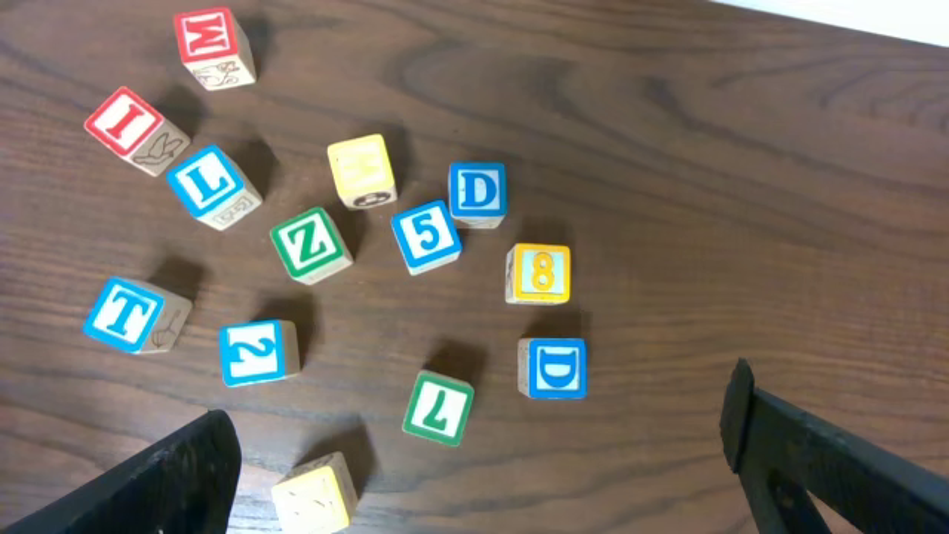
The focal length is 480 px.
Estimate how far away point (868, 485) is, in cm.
6.2
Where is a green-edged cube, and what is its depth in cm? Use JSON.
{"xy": [442, 395], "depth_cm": 24.5}
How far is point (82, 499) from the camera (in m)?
0.06
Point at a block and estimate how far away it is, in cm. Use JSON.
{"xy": [126, 125], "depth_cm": 24.9}
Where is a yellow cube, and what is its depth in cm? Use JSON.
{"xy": [361, 165], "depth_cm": 25.9}
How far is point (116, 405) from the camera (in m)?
0.26
